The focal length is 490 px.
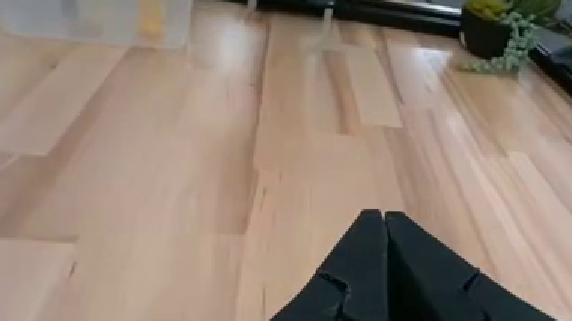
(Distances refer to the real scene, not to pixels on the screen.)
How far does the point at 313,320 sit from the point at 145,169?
11.71 inches

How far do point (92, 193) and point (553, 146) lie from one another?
42.8 cm

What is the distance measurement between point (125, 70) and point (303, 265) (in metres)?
0.278

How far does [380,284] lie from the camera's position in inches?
2.80

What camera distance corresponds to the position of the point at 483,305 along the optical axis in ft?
0.207

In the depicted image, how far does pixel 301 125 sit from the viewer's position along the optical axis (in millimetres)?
430

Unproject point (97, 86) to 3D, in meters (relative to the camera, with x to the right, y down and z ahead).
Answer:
(-0.158, -0.063, 0.430)

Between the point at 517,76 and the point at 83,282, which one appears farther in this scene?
the point at 517,76

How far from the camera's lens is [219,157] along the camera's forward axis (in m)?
0.370

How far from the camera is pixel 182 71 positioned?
0.486m

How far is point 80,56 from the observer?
1.562 feet

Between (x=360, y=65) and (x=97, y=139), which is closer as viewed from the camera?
(x=97, y=139)

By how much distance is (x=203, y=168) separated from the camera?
0.355 m

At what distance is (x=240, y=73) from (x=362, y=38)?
0.225 m

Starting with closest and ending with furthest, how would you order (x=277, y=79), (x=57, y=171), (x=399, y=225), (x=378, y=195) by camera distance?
(x=399, y=225) < (x=57, y=171) < (x=378, y=195) < (x=277, y=79)

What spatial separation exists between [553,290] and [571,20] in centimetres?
517.5

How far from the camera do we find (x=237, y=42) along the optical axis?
57.3 centimetres

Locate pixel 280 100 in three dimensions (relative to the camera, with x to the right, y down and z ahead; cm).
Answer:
(-0.4, -5.8, 46.8)

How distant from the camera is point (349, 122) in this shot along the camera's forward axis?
17.72 inches

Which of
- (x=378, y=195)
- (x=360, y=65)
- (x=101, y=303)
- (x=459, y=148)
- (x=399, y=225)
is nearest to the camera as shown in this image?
(x=399, y=225)

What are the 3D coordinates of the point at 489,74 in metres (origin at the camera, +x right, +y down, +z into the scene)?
(0.275, -0.116, 0.629)

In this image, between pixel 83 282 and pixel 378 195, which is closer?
pixel 83 282

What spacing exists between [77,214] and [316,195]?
0.494ft
